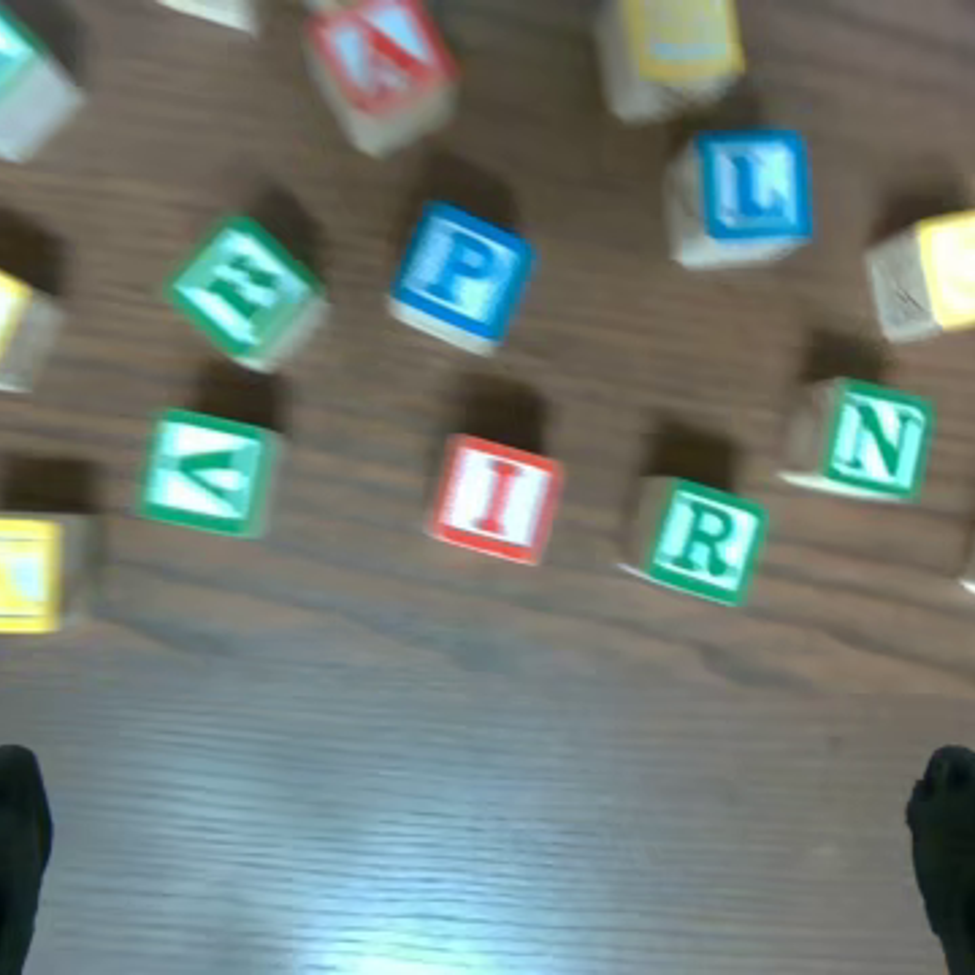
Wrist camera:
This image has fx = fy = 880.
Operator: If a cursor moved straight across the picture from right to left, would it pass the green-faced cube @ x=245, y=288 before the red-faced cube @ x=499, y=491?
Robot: no
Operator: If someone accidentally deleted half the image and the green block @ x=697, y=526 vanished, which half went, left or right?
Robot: right
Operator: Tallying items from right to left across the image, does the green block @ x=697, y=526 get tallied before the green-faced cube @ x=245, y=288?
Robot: yes
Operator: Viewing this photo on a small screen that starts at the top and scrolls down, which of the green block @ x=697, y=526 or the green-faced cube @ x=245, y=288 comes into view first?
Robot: the green-faced cube
